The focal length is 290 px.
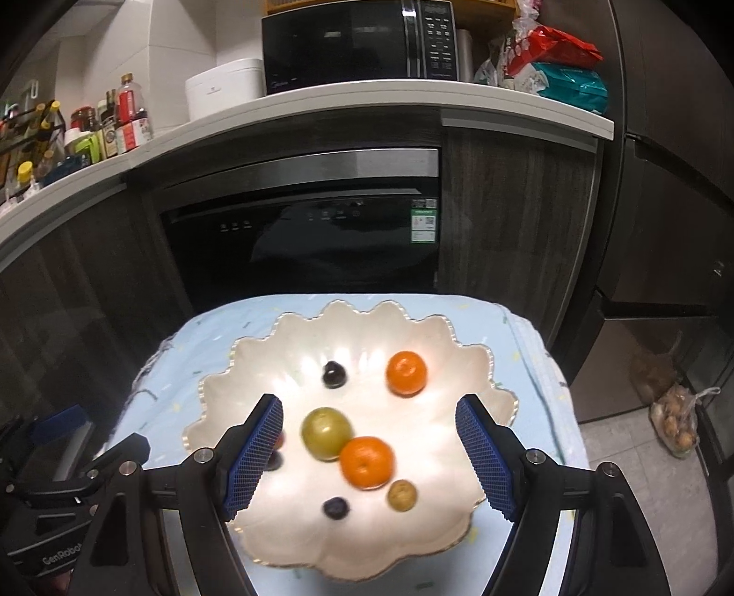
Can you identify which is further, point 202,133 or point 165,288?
point 165,288

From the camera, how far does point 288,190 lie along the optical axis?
0.476 meters

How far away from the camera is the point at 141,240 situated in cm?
49.5

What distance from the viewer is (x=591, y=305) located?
0.475 metres

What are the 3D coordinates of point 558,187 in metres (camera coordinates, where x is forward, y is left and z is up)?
(0.419, -0.348, 0.211)

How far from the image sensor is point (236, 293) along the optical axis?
24.09 inches

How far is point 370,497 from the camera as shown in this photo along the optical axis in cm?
20.1

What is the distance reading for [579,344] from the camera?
1.693ft

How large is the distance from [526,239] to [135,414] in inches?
27.61

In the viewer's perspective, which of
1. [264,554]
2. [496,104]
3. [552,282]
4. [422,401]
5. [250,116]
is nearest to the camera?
[264,554]

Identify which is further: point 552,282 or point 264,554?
point 552,282

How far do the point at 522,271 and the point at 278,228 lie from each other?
485 mm

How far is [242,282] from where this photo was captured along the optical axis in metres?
0.595

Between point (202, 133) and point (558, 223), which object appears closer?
point (202, 133)

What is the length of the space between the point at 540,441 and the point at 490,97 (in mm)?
458

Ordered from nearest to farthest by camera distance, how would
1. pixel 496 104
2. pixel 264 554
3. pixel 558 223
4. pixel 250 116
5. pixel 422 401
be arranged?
pixel 264 554
pixel 422 401
pixel 496 104
pixel 250 116
pixel 558 223

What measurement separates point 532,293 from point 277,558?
0.622 metres

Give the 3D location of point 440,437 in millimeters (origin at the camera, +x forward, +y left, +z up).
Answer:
(242, -69, -129)

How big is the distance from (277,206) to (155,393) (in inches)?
14.63

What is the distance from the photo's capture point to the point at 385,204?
48.0cm

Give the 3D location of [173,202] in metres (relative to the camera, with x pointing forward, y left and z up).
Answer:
(0.487, 0.403, 0.208)

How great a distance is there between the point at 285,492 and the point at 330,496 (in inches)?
1.59

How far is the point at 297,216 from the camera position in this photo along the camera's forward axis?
504 millimetres
